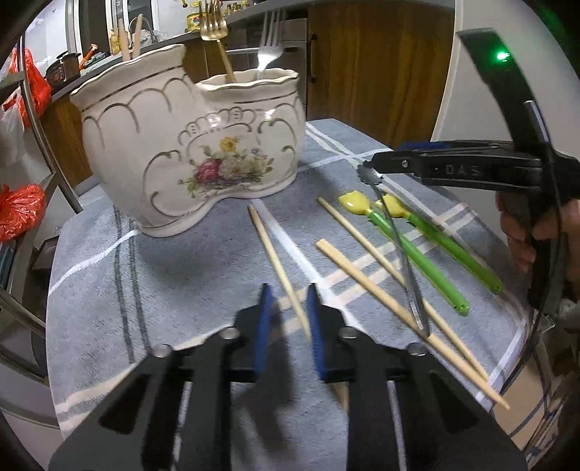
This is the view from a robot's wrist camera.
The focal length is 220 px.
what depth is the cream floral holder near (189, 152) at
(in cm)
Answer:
12.1 cm
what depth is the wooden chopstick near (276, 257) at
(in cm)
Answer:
14.9 cm
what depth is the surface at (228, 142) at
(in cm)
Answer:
13.5 cm
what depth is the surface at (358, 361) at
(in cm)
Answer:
6.2 cm
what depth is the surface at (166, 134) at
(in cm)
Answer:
10.4 cm
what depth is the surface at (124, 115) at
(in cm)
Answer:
8.2 cm
